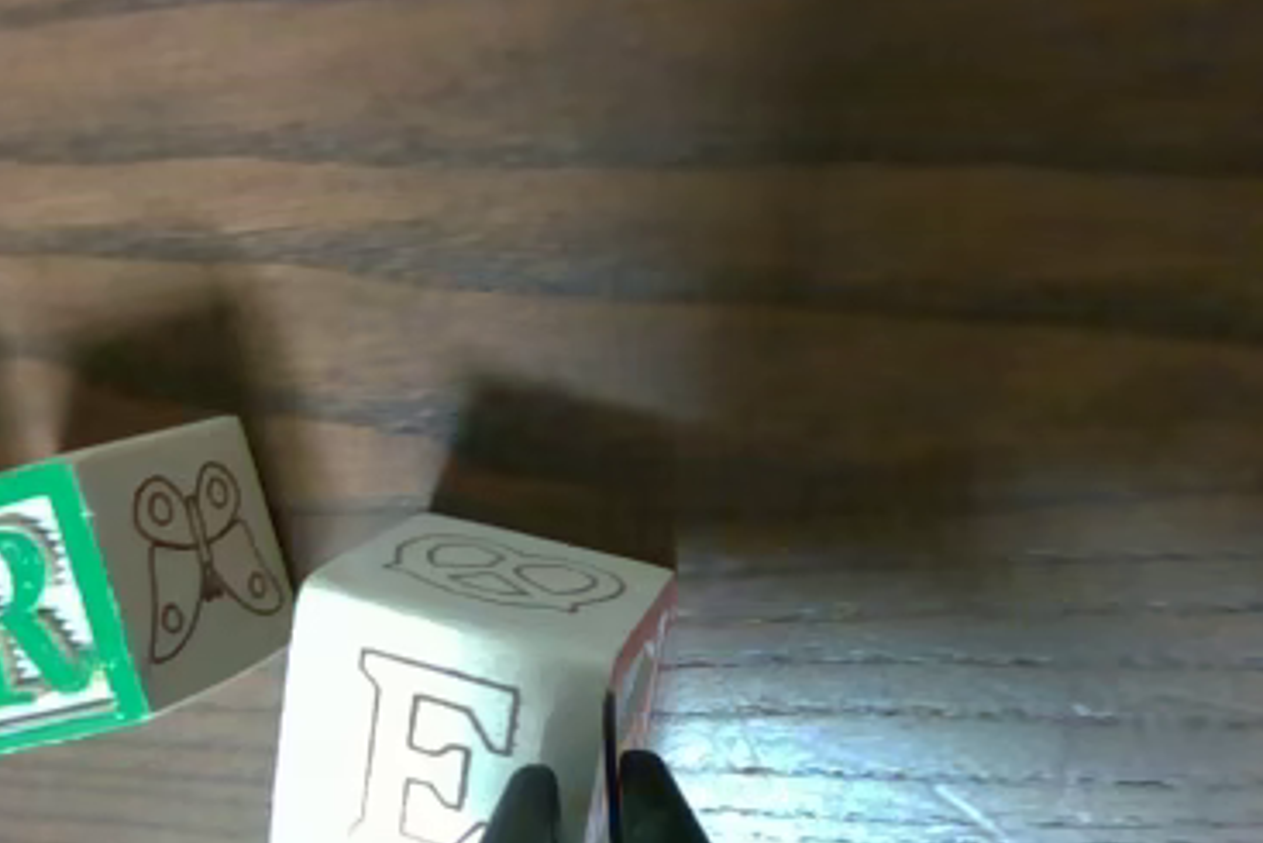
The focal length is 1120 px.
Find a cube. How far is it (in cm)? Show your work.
Position in the image: (80, 590)
Edge pixels: (44, 461), (123, 724)
Span in the image = √((123 − 44)² + (724 − 461)²) = 275 px
Real span ≈ 2.7 cm
Distance from the camera = focal length × real span ÷ span in the image = 1120 × 2.7 ÷ 275 = 11.0 cm
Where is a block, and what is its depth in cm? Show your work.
Position in the image: (473, 627)
Edge pixels: (287, 680), (598, 752)
Span in the image = √((598 − 287)² + (752 − 680)²) = 319 px
Real span ≈ 3.0 cm
Distance from the camera = focal length × real span ÷ span in the image = 1120 × 3.0 ÷ 319 = 10.5 cm
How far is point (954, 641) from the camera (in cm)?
11.5
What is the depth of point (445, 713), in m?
0.099
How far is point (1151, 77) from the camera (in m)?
0.103
